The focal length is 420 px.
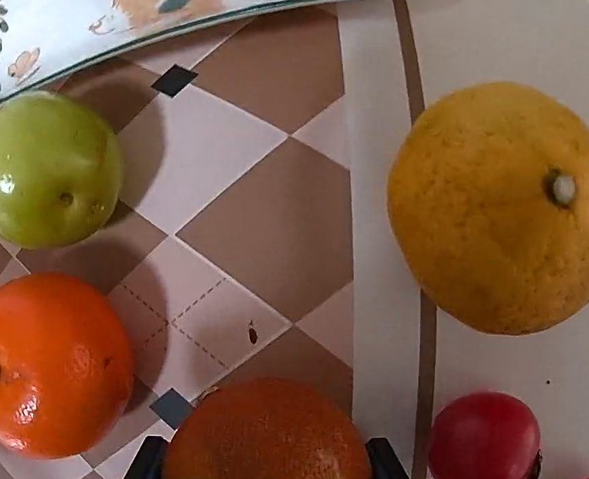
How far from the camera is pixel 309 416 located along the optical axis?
0.273 feet

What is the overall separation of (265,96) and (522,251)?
0.098 m

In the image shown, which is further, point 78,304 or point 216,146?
point 216,146

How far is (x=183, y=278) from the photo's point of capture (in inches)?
5.34

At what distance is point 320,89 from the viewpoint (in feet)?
0.436

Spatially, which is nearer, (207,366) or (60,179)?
(60,179)

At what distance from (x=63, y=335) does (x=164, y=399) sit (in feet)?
0.151

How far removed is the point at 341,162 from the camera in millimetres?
128

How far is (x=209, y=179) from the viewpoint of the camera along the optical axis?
13.8cm

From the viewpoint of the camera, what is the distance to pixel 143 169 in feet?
0.473

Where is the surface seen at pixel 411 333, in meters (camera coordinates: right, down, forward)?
(0.034, 0.026, 0.118)

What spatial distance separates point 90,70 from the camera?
0.516 ft

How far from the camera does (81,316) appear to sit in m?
0.109

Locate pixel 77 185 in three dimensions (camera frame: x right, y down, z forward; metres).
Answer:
(-0.062, -0.019, 0.113)

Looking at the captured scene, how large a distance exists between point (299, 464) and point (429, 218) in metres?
0.055

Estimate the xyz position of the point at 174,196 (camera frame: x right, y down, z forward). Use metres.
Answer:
(-0.040, -0.016, 0.140)

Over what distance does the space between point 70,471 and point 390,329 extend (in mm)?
141

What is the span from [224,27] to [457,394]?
5.80 inches

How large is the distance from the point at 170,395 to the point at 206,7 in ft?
0.453

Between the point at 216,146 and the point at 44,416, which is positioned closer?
the point at 44,416

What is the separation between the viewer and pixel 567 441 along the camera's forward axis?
0.332ft
